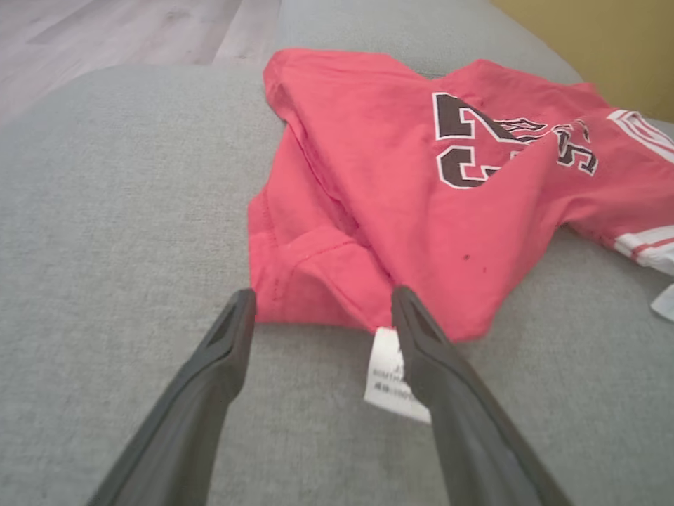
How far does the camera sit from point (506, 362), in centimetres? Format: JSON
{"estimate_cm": 16.5}
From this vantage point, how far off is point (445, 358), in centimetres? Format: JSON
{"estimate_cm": 7.6}
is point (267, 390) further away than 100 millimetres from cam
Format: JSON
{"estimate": true}
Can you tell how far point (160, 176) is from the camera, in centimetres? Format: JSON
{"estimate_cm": 22.0}
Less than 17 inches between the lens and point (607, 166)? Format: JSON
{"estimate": true}
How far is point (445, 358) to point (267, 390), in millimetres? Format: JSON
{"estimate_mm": 93}
